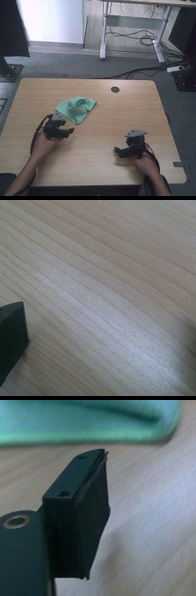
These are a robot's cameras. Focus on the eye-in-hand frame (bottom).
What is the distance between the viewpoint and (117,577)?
0.422ft

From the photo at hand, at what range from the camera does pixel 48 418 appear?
0.557ft

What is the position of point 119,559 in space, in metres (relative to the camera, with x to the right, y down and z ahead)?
(0.010, 0.028, 0.132)

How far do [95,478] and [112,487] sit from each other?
0.054 meters

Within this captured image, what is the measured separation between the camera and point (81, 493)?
0.082 meters

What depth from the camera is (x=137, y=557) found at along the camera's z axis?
0.131 m

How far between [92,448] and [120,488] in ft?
0.099

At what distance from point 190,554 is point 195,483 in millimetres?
38

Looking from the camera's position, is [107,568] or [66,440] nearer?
[107,568]

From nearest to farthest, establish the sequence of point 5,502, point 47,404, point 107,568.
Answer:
point 107,568 < point 5,502 < point 47,404

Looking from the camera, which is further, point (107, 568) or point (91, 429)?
point (91, 429)

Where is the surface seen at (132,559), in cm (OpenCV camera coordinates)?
(1.6, 2.8, 13.1)

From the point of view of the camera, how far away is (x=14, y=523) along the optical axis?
0.083 meters

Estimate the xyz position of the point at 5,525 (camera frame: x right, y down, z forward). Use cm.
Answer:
(-2.3, 0.7, 8.0)

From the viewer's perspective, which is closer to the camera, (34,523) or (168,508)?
(34,523)

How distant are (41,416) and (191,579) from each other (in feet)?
0.401

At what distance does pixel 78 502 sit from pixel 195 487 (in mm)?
83

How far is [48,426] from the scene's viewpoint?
168mm

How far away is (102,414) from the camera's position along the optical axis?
166mm

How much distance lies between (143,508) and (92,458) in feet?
0.167

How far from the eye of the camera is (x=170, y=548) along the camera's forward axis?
130 mm

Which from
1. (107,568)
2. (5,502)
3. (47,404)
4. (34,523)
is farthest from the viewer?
(47,404)

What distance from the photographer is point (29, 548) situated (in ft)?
0.231
